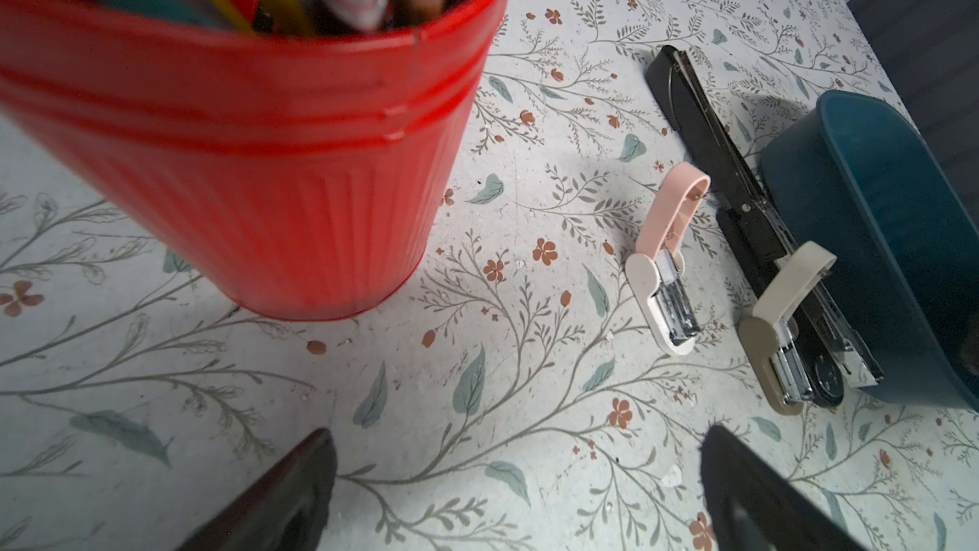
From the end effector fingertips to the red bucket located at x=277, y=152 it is 8.1 cm.
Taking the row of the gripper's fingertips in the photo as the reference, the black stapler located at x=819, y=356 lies above it.
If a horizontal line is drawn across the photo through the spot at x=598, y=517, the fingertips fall above it.
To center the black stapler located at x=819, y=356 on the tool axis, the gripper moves 22.3 cm right and 10.7 cm down.
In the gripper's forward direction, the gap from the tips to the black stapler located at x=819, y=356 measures 14.1 cm.
